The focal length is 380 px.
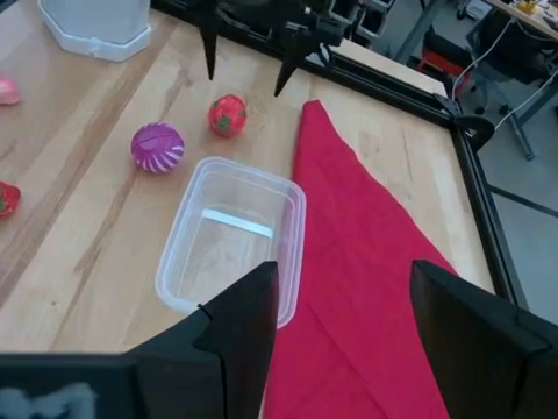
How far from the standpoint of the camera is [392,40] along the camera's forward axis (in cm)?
300.7

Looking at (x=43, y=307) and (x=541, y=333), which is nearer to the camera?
(x=541, y=333)

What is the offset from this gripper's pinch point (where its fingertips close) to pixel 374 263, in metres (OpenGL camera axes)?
(0.100, -0.047, -0.347)

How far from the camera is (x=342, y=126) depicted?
0.611 m

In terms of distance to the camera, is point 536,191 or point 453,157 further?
point 536,191

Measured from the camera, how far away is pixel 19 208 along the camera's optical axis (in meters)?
0.359

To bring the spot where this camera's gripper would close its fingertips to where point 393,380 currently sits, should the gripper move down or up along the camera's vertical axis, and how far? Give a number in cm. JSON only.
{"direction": "down", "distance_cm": 15.4}

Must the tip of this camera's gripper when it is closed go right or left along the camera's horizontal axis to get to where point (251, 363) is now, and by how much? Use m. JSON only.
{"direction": "left", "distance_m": 0.024}

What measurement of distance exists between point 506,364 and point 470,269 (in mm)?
511

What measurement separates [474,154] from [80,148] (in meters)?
0.649

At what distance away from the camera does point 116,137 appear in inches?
17.48

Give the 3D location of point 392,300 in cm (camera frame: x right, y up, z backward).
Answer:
(13.4, -10.7, -43.1)

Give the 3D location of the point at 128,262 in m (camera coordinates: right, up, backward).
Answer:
(-0.140, -0.050, -0.362)

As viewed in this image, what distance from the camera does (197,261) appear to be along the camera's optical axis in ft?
1.263

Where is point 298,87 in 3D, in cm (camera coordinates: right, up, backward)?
(3.4, 20.5, -63.5)

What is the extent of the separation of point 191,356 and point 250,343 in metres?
0.019

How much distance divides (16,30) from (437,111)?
0.680 meters

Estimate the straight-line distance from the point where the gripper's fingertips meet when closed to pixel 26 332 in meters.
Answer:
0.299

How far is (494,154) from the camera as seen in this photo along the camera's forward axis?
2619mm

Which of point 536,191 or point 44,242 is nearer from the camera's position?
point 44,242

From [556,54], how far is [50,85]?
3291mm

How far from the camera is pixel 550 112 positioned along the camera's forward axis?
3.539 m

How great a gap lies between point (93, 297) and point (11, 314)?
0.187 feet

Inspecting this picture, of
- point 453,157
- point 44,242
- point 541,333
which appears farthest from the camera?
point 453,157

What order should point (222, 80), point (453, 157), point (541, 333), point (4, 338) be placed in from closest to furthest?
point (541, 333) < point (4, 338) < point (222, 80) < point (453, 157)

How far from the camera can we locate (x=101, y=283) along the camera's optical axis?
343 millimetres

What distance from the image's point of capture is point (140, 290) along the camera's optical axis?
1.147 feet
